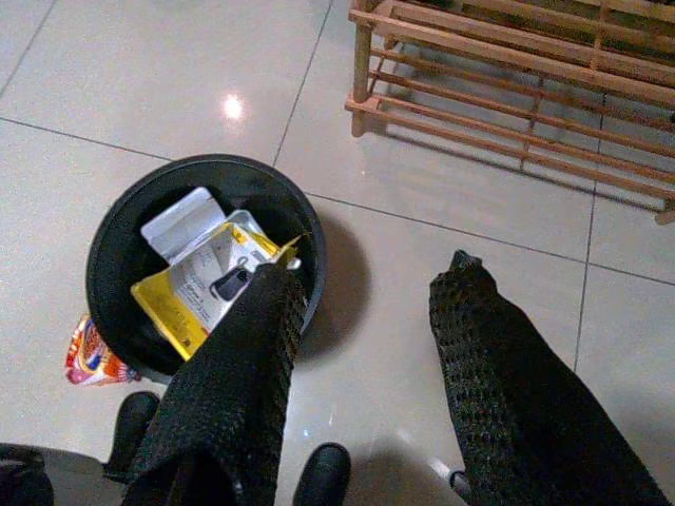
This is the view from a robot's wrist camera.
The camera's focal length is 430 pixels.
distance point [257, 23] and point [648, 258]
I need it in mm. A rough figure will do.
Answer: 826 millimeters
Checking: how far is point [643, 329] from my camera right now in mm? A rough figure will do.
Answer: 662 millimeters
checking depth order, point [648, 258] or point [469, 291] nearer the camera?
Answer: point [469, 291]
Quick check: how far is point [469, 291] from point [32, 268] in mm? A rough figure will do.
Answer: 830 millimeters
